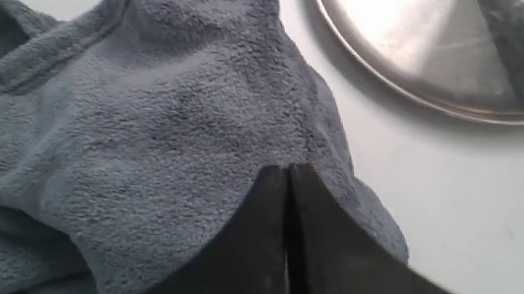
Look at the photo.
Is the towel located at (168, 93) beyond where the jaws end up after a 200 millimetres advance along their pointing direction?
no
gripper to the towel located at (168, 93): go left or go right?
Easy: left.
